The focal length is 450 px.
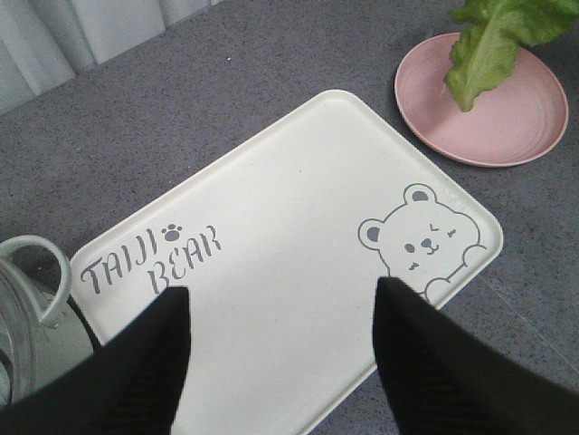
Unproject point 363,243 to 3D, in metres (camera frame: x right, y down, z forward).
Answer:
(0.086, 0.047, 0.462)

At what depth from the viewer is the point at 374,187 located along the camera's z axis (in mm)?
492

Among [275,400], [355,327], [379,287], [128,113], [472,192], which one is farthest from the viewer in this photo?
[128,113]

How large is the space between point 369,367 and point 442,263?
5.08 inches

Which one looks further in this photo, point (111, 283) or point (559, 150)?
point (559, 150)

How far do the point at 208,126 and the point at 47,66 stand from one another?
205mm

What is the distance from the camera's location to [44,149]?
1.713 feet

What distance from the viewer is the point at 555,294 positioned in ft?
1.451

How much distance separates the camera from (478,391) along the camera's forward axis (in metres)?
0.069

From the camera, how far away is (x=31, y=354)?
287mm

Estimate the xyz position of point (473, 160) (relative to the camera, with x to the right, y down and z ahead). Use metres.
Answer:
(0.210, -0.040, 0.488)

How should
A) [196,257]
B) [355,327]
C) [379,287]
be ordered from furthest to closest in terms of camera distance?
[196,257] > [355,327] > [379,287]

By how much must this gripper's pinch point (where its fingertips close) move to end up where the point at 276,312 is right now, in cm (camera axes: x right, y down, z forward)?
(-0.4, 8.0, 30.8)

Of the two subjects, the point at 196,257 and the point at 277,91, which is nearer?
the point at 196,257

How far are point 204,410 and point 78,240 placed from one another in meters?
0.215

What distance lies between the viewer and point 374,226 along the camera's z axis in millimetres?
471

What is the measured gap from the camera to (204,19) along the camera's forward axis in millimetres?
626

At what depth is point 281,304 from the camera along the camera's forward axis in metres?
0.431

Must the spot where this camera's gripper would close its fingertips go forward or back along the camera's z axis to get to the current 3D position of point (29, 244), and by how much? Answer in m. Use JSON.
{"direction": "forward", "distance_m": 0.217}

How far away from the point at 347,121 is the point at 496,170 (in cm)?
17.5

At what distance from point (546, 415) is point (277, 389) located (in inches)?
14.35

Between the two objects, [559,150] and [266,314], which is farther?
[559,150]

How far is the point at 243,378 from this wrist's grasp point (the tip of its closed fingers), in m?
0.310

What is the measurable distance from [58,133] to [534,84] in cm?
57.4

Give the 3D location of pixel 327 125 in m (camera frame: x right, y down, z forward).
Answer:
(0.057, -0.085, 0.528)

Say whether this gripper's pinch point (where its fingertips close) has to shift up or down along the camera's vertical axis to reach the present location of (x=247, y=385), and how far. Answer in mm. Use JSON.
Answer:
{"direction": "down", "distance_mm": 136}

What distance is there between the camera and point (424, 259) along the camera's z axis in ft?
1.490
